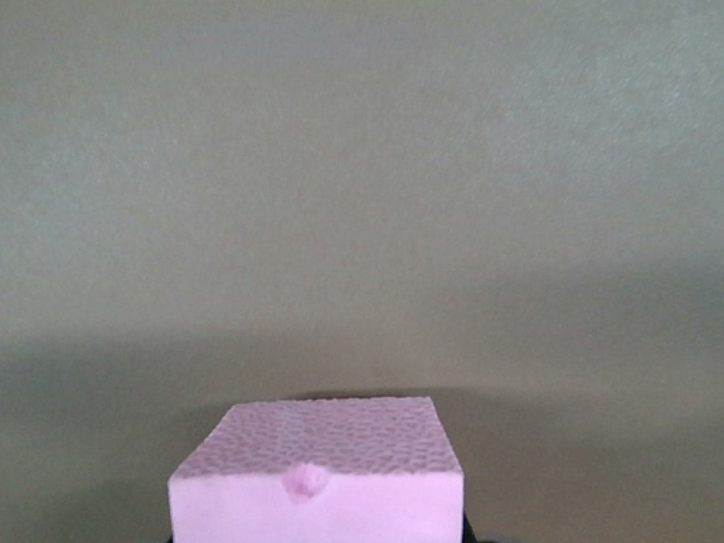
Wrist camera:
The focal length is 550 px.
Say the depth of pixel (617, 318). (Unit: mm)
185 mm.

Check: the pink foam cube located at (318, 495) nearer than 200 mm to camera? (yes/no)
Yes.

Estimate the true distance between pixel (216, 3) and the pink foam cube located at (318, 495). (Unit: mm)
155 mm.

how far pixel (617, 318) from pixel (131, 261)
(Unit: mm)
167 mm.

